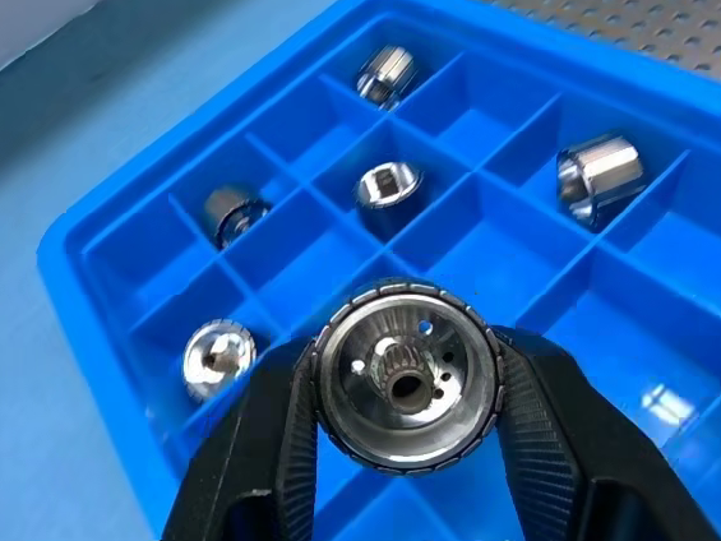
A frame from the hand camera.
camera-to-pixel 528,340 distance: 9 cm
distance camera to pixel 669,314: 18 cm
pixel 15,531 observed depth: 24 cm
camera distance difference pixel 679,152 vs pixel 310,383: 10 cm
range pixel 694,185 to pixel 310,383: 19 cm
